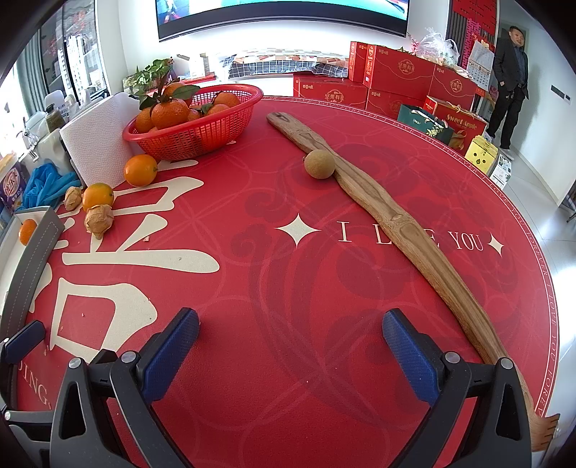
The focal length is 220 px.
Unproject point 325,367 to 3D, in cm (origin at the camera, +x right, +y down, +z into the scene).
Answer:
(1.8, 6.0, 9.8)

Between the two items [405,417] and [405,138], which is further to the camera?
[405,138]

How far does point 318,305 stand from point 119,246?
0.515 ft

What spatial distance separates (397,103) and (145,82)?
1811 millimetres

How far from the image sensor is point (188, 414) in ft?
0.260

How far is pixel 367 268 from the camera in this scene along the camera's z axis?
5.18 inches

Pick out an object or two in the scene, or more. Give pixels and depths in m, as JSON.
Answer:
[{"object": "round tan longan", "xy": [319, 164], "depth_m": 0.166}, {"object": "long wooden back scratcher", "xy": [406, 230], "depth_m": 0.139}]

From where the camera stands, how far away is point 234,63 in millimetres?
988

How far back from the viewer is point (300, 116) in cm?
27.3

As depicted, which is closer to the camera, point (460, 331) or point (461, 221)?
point (460, 331)

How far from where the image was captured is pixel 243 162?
199 mm

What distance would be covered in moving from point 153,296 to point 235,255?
0.060 meters

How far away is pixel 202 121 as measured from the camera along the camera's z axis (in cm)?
15.7

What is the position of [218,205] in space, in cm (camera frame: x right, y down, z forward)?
(-5.5, -3.2, 16.4)

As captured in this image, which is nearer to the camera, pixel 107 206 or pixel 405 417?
pixel 405 417

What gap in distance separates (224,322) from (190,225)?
7.9cm

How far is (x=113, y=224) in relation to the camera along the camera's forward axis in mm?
154

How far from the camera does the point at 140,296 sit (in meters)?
0.117
